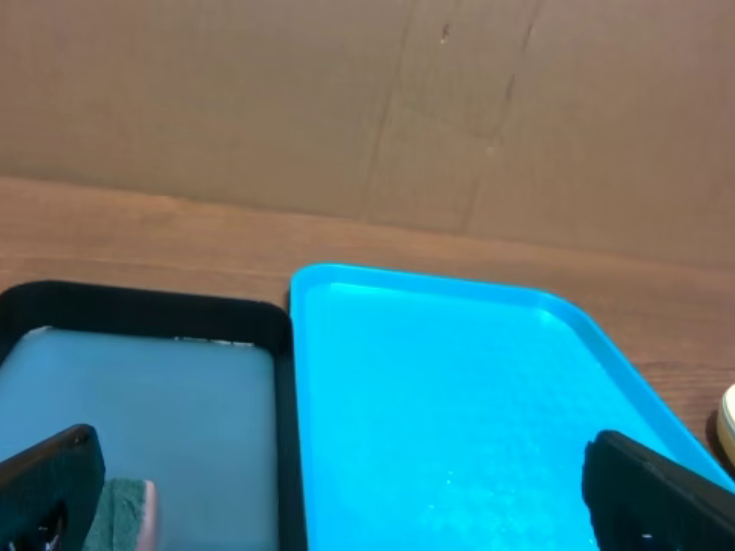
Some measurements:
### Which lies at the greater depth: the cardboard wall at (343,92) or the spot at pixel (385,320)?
The cardboard wall at (343,92)

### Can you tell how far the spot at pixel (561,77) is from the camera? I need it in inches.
24 in

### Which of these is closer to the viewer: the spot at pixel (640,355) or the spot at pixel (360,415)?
The spot at pixel (360,415)

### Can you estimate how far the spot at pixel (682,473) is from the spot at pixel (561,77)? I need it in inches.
24 in

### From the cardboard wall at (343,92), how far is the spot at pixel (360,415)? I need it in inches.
15 in

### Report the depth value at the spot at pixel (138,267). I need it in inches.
17 in

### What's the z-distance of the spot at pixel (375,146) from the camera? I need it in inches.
24 in

